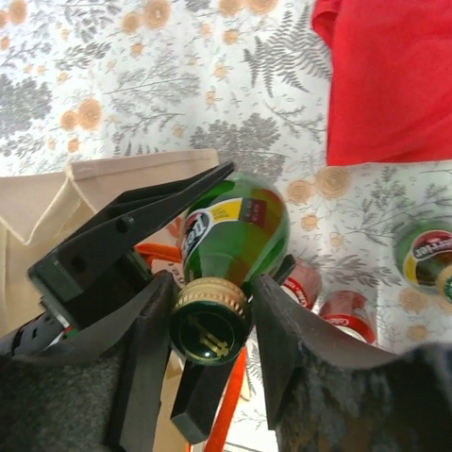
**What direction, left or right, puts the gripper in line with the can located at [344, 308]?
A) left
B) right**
B

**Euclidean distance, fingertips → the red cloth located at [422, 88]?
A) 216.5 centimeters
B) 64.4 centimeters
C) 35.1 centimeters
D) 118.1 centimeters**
C

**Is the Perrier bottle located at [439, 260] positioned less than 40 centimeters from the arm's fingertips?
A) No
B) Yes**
B

